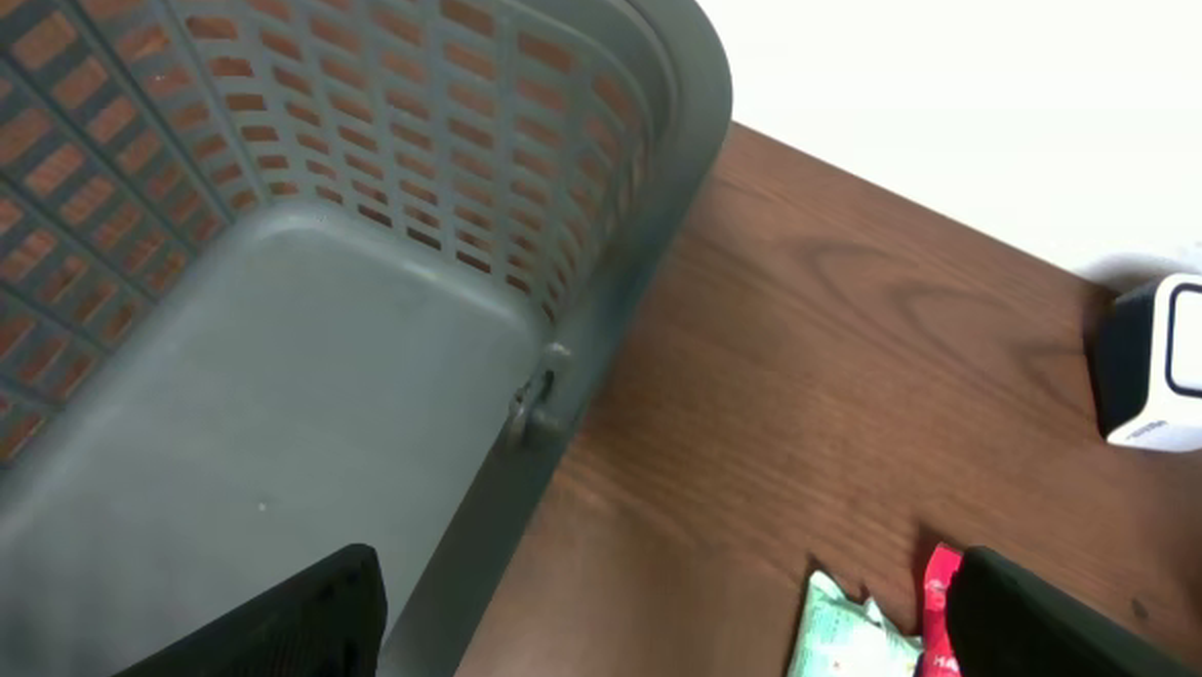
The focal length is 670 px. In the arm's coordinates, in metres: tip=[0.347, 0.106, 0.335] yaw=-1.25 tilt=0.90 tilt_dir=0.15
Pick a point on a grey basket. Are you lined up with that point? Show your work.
Grey basket: pixel (353, 175)
Where the gripper would land if it went straight down: (539, 632)
Gap right in the image: about -0.140 m
Gap up in the image: about 0.260 m
Image right, in the arm's axes = (cos(yaw), sin(yaw)) = (cos(-1.25), sin(-1.25)) = (0.315, -0.949)
Image up, in the arm's axes = (-sin(yaw), cos(yaw)) = (0.949, 0.315)
Move = gap right * image right + gap up * image up = -0.140 * (0.315, -0.949) + 0.260 * (0.949, 0.315) = (0.203, 0.215) m
Goal = tip + move = (0.347, 0.106) + (0.203, 0.215) = (0.550, 0.321) m
Length of the move = sqrt(0.203^2 + 0.215^2) = 0.296 m
Lined up (within 0.02 m)? 0.296 >= 0.02, so no
